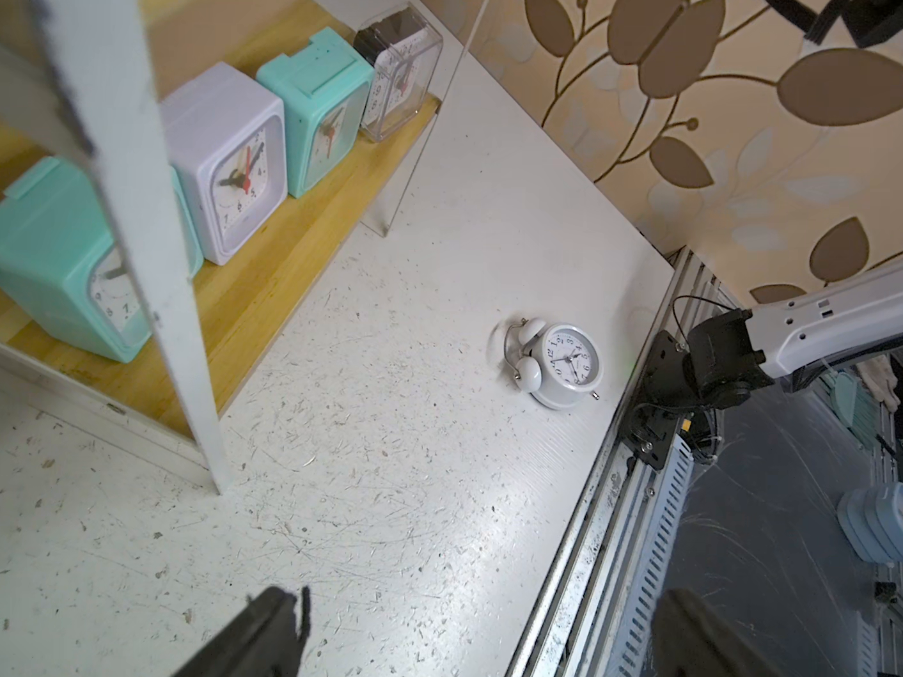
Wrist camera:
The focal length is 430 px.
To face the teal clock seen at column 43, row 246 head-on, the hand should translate 139mm left and 59mm up.
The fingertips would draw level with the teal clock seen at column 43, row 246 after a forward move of 76mm.
